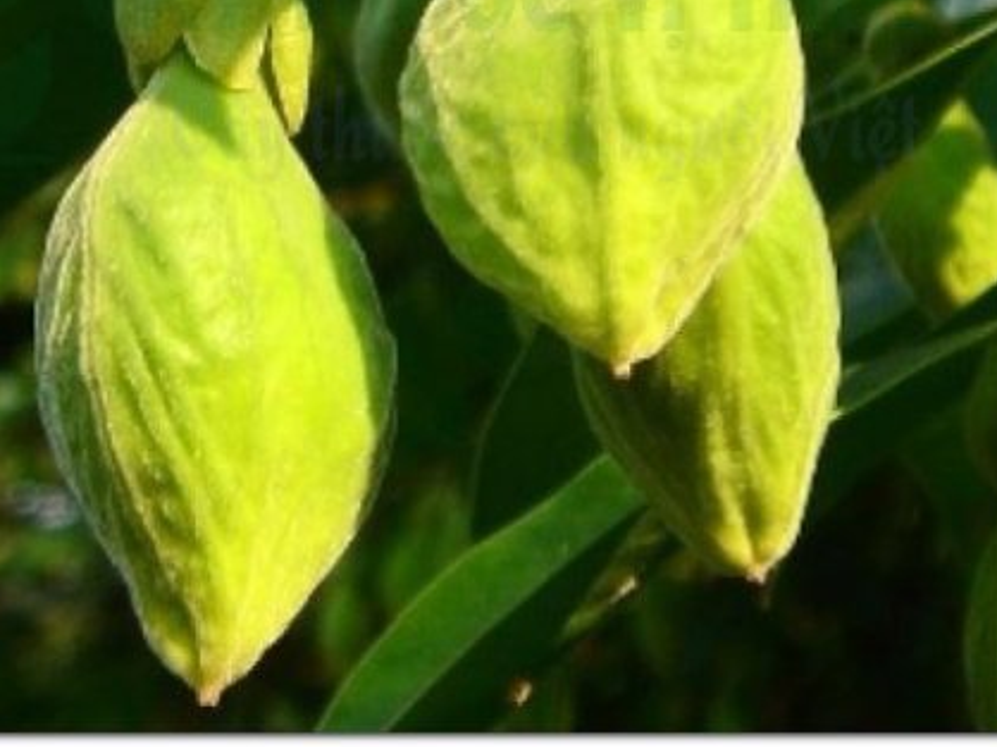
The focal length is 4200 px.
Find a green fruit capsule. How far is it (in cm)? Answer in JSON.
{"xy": [213, 368], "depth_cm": 24.1}
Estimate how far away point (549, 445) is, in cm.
32.0
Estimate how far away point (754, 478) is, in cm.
24.8
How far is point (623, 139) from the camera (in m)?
0.24
